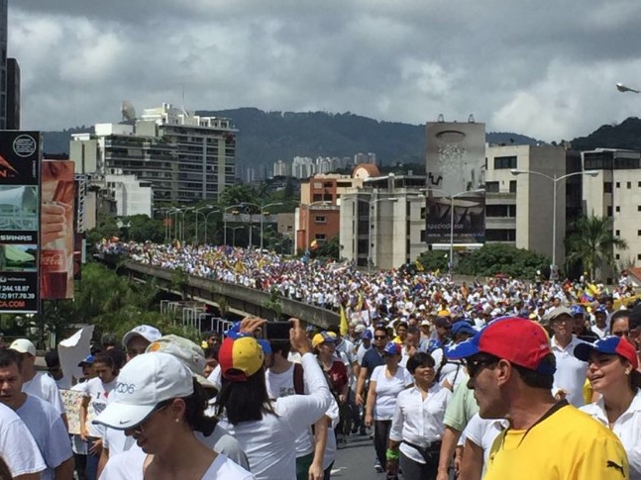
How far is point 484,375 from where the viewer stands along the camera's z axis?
4.69m

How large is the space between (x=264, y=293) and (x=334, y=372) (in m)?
54.0

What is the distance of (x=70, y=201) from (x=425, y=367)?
19754 millimetres

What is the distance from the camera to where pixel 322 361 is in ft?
51.4

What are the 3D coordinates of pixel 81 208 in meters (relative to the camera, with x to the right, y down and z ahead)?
(-10.53, -1.40, 56.03)

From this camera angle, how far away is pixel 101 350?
38.2 ft

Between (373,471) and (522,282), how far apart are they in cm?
3918

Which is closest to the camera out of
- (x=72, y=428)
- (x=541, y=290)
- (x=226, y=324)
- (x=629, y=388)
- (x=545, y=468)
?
(x=545, y=468)

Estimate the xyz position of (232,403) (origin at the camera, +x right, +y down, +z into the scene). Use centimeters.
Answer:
(-45, 83, 641)

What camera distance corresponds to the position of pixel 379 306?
34473mm

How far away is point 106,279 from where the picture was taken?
56.1 m

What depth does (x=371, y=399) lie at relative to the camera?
14069 millimetres

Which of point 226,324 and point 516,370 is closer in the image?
point 516,370

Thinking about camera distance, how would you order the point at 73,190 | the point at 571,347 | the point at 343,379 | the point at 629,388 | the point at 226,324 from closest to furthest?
the point at 629,388 → the point at 571,347 → the point at 343,379 → the point at 73,190 → the point at 226,324

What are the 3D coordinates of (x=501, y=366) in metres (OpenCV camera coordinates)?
(0.67, 0.47, 4.67)

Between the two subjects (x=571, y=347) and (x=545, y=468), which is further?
(x=571, y=347)

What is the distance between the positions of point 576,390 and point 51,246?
2130cm

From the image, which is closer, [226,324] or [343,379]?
[343,379]

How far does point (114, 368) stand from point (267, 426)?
443 centimetres

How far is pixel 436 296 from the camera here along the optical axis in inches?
1498

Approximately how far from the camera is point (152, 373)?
4593mm

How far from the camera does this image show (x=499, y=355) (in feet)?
15.3

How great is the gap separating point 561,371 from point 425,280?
46.3 metres
